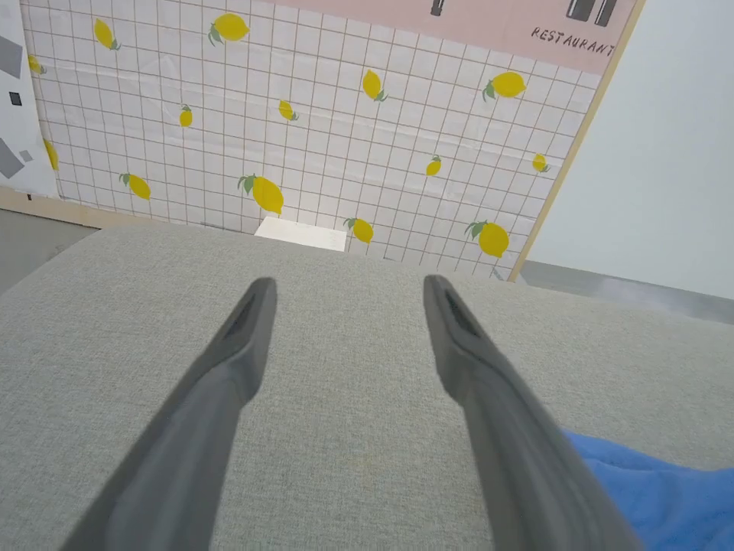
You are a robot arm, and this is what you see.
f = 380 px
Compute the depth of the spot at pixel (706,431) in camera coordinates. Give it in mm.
about 324 millimetres

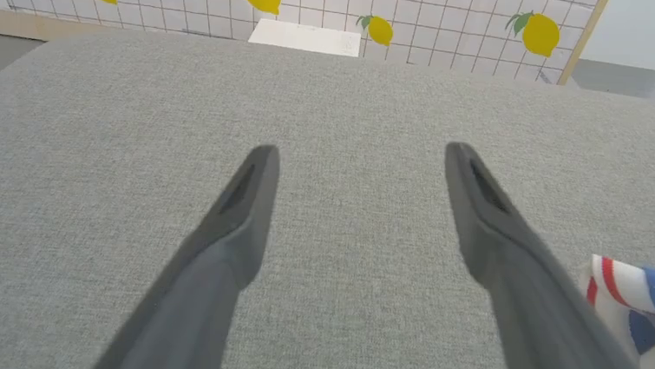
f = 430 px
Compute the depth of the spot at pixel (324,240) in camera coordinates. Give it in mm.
about 236 millimetres

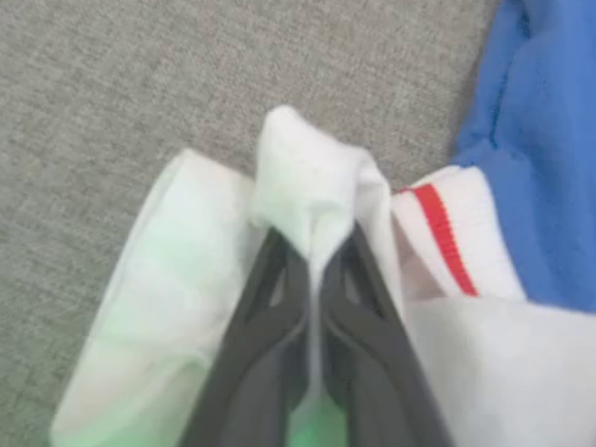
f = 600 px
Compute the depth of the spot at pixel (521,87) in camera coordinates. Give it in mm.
about 128 millimetres

